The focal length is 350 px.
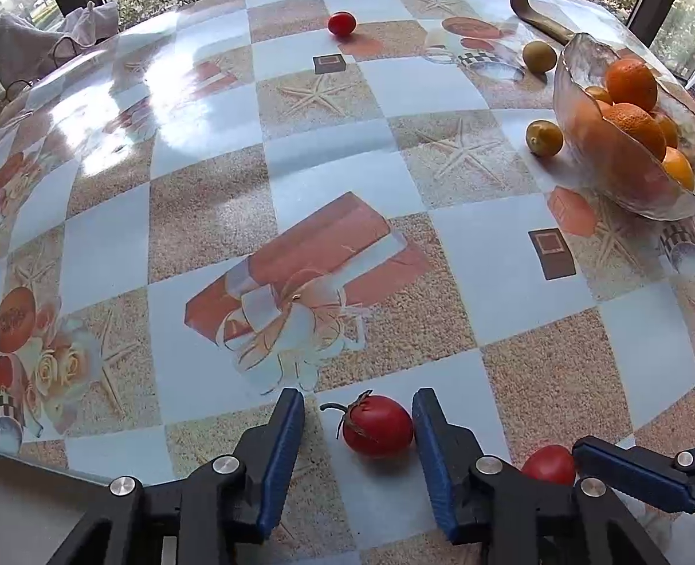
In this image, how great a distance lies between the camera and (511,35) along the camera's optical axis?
0.22 meters

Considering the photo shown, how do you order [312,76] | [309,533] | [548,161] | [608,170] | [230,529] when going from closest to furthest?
[230,529], [309,533], [608,170], [548,161], [312,76]

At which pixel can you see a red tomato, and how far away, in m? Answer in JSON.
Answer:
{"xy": [340, 22], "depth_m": 0.203}

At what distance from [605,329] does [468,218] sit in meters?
0.08

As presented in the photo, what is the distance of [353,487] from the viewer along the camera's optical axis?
4.41 inches

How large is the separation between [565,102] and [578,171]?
4.3 centimetres

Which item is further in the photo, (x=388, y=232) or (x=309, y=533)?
(x=388, y=232)

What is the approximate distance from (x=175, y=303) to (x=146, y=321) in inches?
0.65

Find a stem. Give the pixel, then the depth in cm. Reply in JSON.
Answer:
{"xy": [332, 405], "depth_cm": 12.4}

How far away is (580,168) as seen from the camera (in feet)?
0.54

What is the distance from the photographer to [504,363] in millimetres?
127

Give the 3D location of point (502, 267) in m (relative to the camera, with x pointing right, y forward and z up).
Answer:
(0.067, 0.142, 0.007)

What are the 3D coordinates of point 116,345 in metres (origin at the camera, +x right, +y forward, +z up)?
(-0.106, 0.135, -0.027)

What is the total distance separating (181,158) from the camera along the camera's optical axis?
173mm

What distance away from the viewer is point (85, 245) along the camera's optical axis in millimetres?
156

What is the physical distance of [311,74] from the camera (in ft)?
0.64

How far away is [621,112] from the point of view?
11.3 cm

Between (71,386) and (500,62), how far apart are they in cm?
32.8

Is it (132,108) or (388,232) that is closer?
(388,232)
